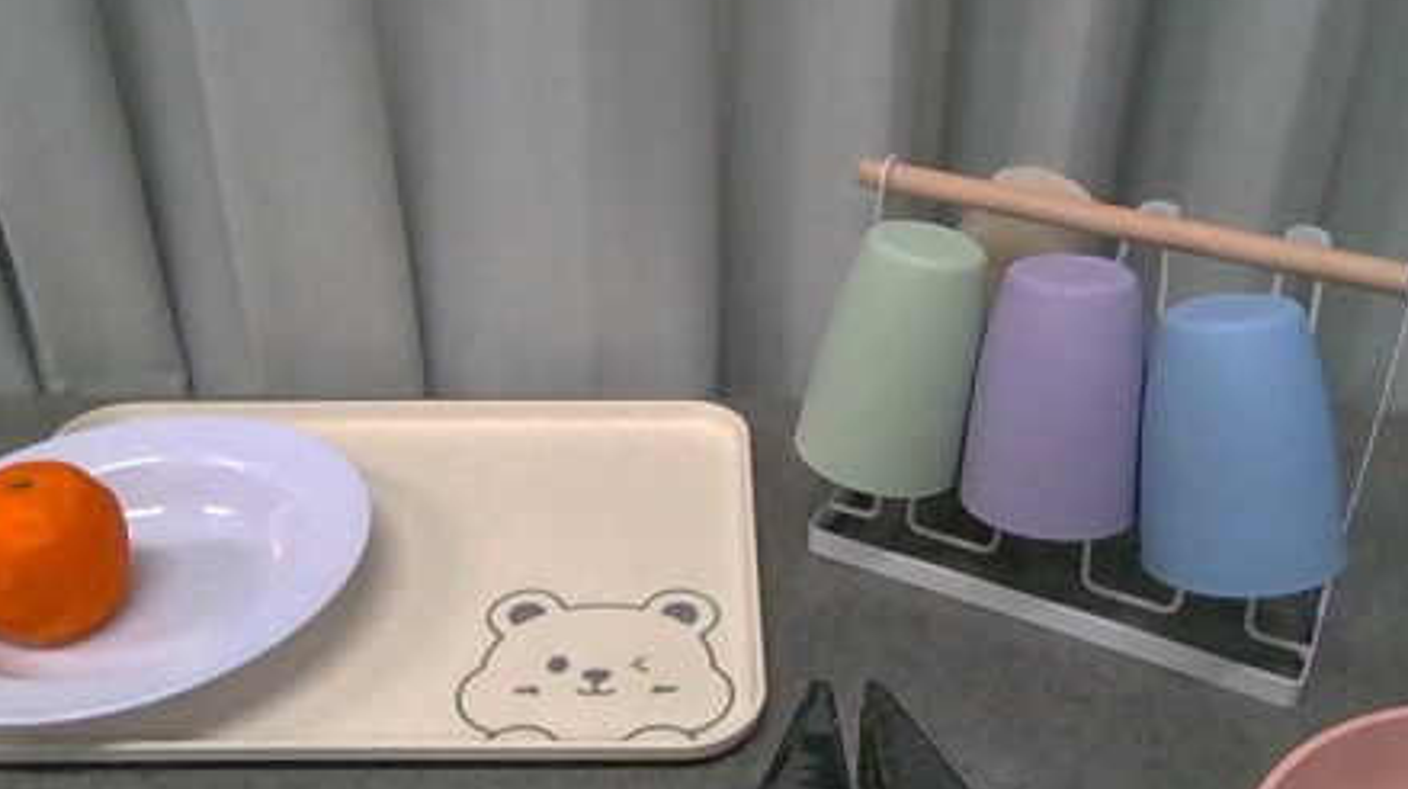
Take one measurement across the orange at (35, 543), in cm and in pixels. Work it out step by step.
True size ≈ 7.9 cm
Edges: (35, 460), (35, 643)
Apparent size = 643 − 460 = 183 px
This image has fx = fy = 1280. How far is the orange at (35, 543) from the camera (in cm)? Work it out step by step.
Depth = focal length × true size / apparent size = 1280 × 7.9 / 183 = 55.3 cm
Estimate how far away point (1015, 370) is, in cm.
53.0
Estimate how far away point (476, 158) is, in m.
0.688
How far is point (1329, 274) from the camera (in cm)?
50.7
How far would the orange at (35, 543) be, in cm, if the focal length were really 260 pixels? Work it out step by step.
Depth = focal length × true size / apparent size = 260 × 7.9 / 183 = 11.2 cm
